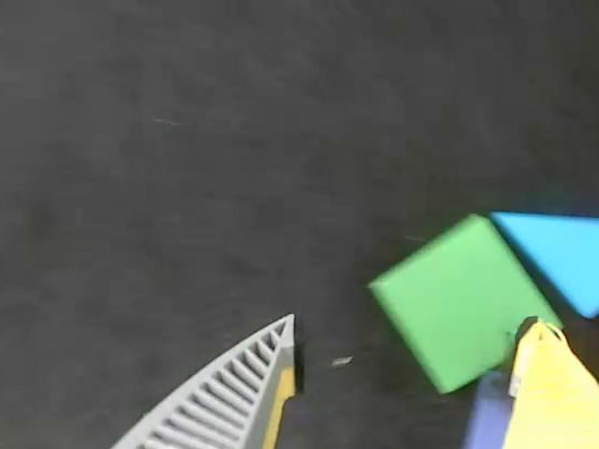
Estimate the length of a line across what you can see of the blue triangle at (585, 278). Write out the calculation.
Actual span ~ 2.7 cm
Edge pixels: (583, 316), (589, 218)
Span in the image = sqrt((589 - 583)**2 + (316 - 218)**2) = 98 px
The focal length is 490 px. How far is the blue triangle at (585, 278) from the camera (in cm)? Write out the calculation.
Distance from the camera = focal length * actual span / span in the image = 490 * 2.7 / 98 = 13.5 cm
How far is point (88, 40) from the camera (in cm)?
18.2
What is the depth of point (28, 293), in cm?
18.4
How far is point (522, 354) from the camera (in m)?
0.116
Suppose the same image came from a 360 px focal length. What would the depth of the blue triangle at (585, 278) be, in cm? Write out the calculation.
Distance from the camera = focal length * actual span / span in the image = 360 * 2.7 / 98 = 9.9 cm
